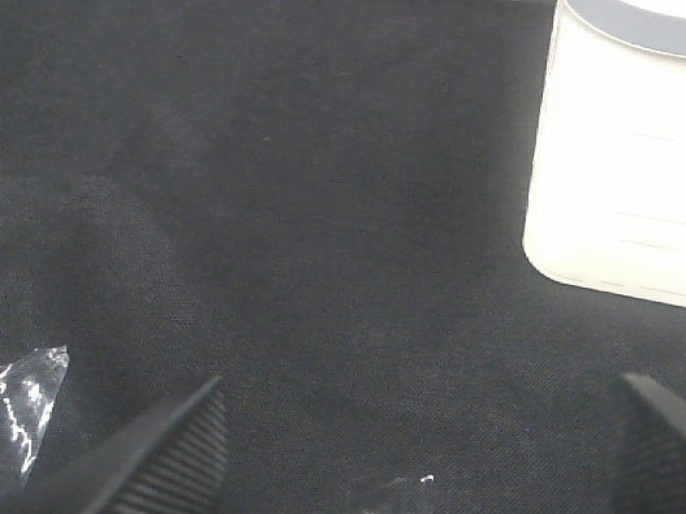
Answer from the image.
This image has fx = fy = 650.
### Is the tool tip left of the black cloth near <288, 224>? (Y/N)
N.

### How far apart sideways are the gripper tips and the white bin near <677, 159>, and in what direction? Reply in plain English.
The side-to-side move that centers the gripper on the white bin near <677, 159> is 13.8 cm right.

### how far ahead along the gripper direction is the white bin near <677, 159>
Reply in plain English.
The white bin near <677, 159> lies ahead of the gripper tips, along the gripper axis, by 22.6 cm.

